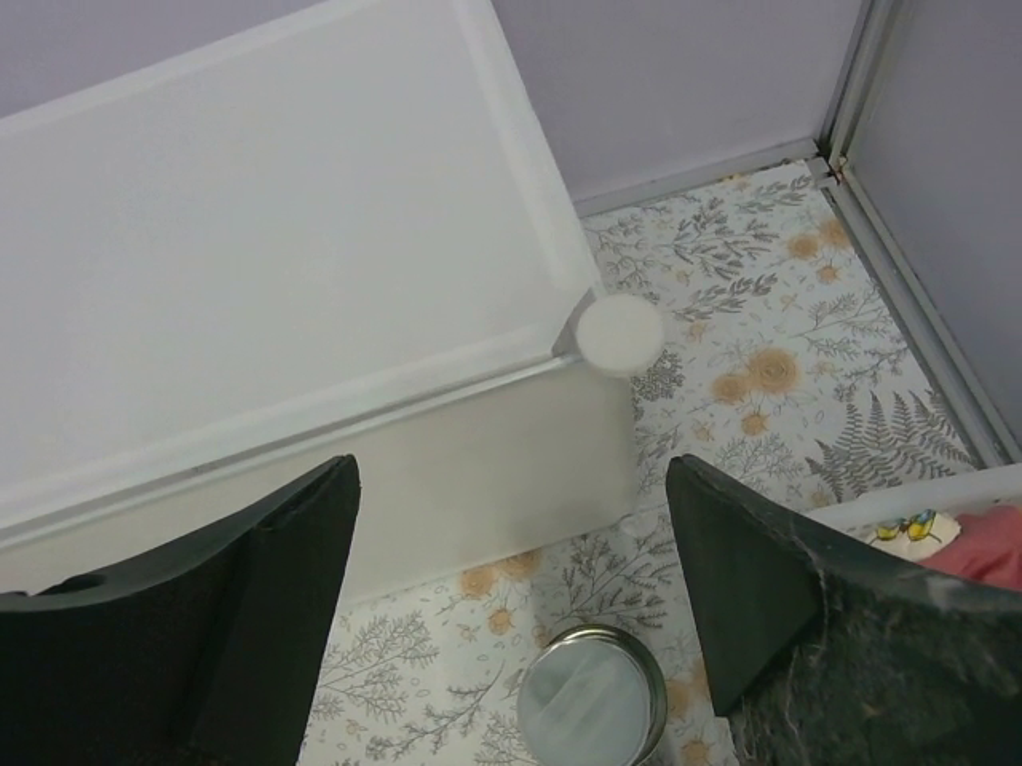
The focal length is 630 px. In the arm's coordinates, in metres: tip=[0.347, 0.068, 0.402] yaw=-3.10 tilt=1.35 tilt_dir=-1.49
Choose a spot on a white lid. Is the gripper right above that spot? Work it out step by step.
White lid: at (618, 334)
Going straight down, the gripper lands at: (563, 548)
Error right in the image ~ 0.027 m
Error up in the image ~ 0.087 m
Image right, in the arm's axes = (cos(yaw), sin(yaw)) = (cos(-3.10), sin(-3.10)) = (-0.999, -0.042)
Image up, in the arm's axes = (-sin(yaw), cos(yaw)) = (0.042, -0.999)
Move = error right * image right + error up * image up = 0.027 * (-0.999, -0.042) + 0.087 * (0.042, -0.999) = (-0.023, -0.088) m
Goal = tip + move = (0.347, 0.068) + (-0.023, -0.088) = (0.324, -0.020) m
Distance to move = sqrt((-0.023)**2 + (-0.088)**2) = 0.091 m
Lined up (within 0.02 m)? 0.091 >= 0.02, so no
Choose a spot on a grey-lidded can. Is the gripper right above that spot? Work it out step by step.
Grey-lidded can: at (594, 693)
Going straight down, the gripper lands at: (563, 548)
Error right in the image ~ -0.003 m
Error up in the image ~ -0.046 m
Image right, in the arm's axes = (cos(yaw), sin(yaw)) = (cos(-3.10), sin(-3.10)) = (-0.999, -0.042)
Image up, in the arm's axes = (-sin(yaw), cos(yaw)) = (0.042, -0.999)
Move = error right * image right + error up * image up = -0.003 * (-0.999, -0.042) + (-0.046) * (0.042, -0.999) = (0.001, 0.046) m
Goal = tip + move = (0.347, 0.068) + (0.001, 0.046) = (0.348, 0.114) m
Distance to move = sqrt(0.001**2 + 0.046**2) = 0.046 m
Lined up (within 0.02 m)? 0.046 >= 0.02, so no
